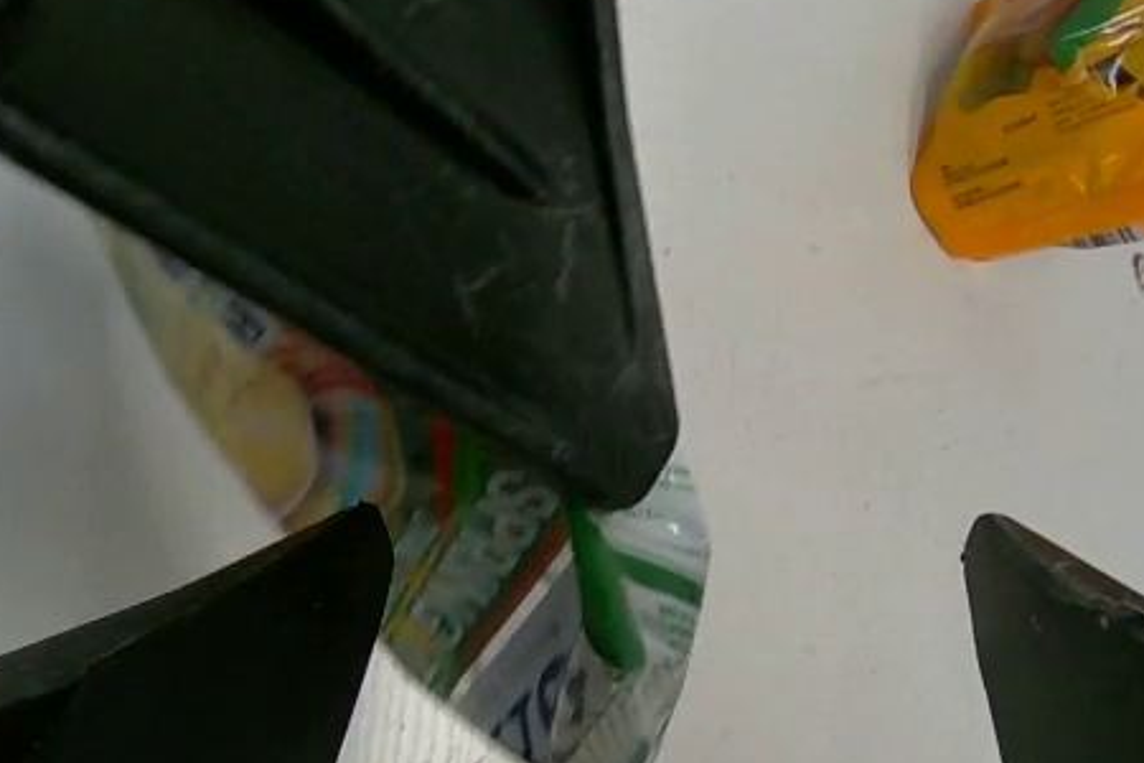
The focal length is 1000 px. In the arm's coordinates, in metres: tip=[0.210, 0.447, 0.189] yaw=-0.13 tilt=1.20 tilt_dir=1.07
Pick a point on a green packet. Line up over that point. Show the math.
Green packet: pixel (550, 626)
Spot straight below the gripper: (275, 553)
Gap right in the image: about -0.021 m (as if seen from straight overhead; perspective puts the point's pixel right of the landing spot)
Gap up in the image: about -0.014 m
Image right, in the arm's axes = (cos(yaw), sin(yaw)) = (cos(-0.13), sin(-0.13)) = (0.992, -0.130)
Image up, in the arm's axes = (-sin(yaw), cos(yaw)) = (0.130, 0.992)
Move = gap right * image right + gap up * image up = -0.021 * (0.992, -0.130) + (-0.014) * (0.130, 0.992) = (-0.023, -0.011) m
Target = tip + move = (0.210, 0.447) + (-0.023, -0.011) = (0.187, 0.436) m
Distance to move = sqrt((-0.023)^2 + (-0.011)^2) = 0.025 m
Lined up before moving (within 0.02 m)? 0.025 >= 0.02, so no
